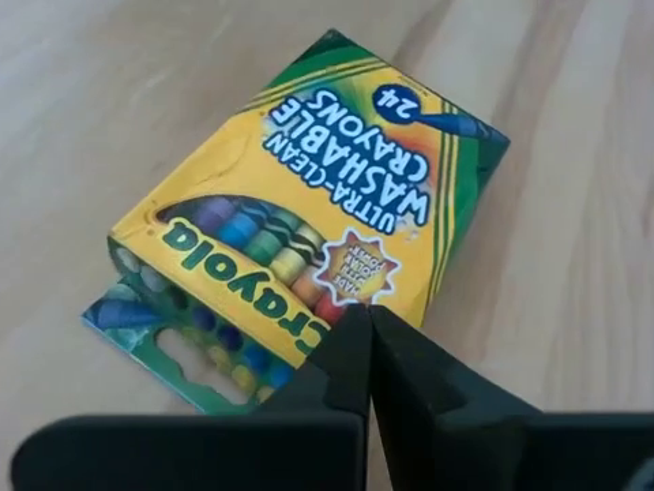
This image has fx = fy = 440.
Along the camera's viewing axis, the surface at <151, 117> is 155 mm out.
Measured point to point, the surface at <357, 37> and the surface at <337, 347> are 150 mm apart.
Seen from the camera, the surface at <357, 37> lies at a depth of 186 mm.
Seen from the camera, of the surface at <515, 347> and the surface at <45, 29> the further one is the surface at <45, 29>.
